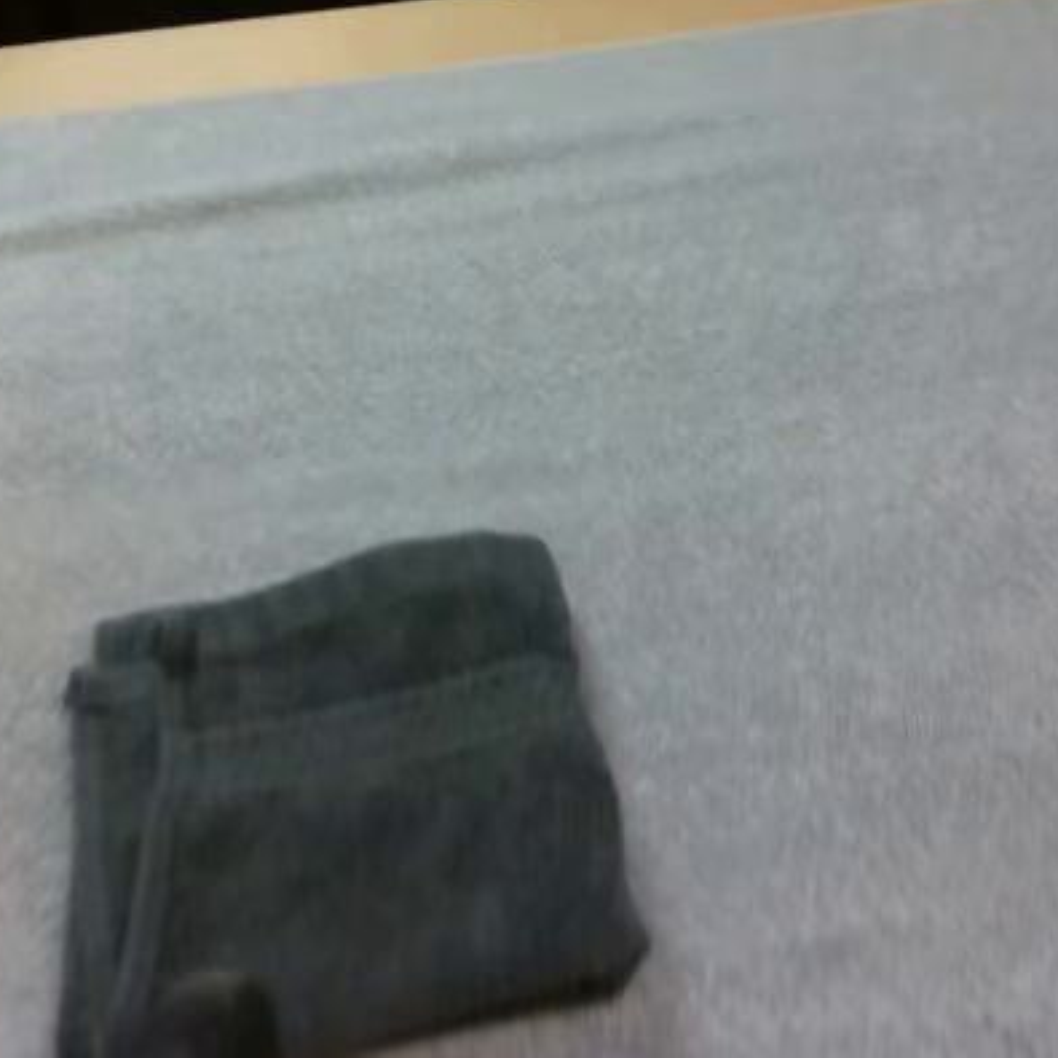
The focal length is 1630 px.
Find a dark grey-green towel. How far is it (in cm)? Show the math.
Position in the image: (344, 788)
Edges: (73, 869), (597, 745)
Size in pixels = √((597 − 73)² + (869 − 745)²) = 538 px
Physical size ≈ 13.0 cm
Distance = focal length × physical size ÷ size in pixels = 1630 × 13.0 ÷ 538 = 39.4 cm
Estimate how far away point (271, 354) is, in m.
0.51
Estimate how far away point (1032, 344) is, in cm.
53.5
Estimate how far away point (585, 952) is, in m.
0.39
